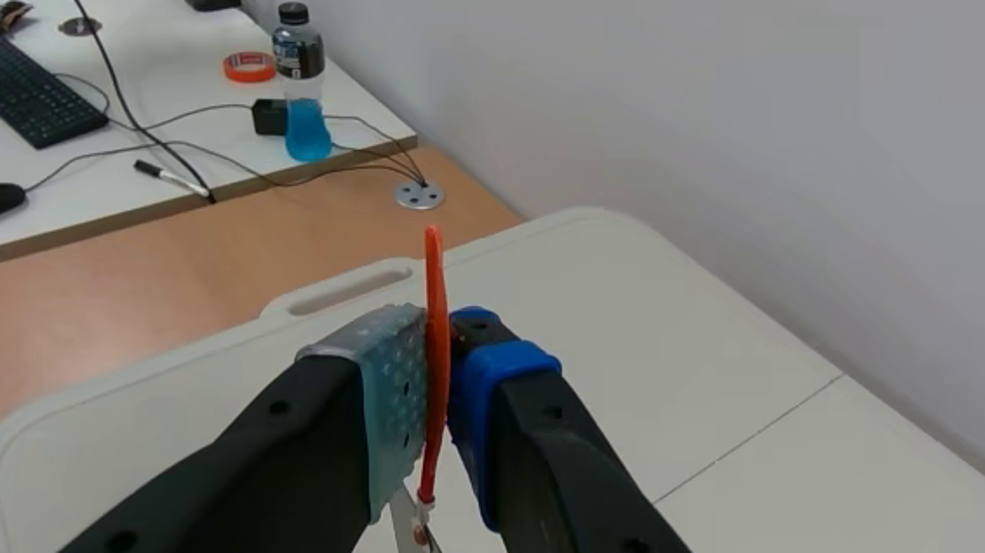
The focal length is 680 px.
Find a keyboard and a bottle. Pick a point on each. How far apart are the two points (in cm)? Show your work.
Keyboard: at (37, 105), depth ~ 105.0 cm
Bottle: at (296, 44), depth ~ 90.9 cm
Difference across the image ~ 45.2 cm
Depth difference = 105.0 - 90.9 = 14.1 cm
Total distance = sqrt(difference across the image**2 + depth difference**2) = sqrt(45.2**2 + 14.1**2) = 47.3 cm
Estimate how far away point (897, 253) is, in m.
0.578
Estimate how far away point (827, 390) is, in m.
0.515
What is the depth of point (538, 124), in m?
0.891
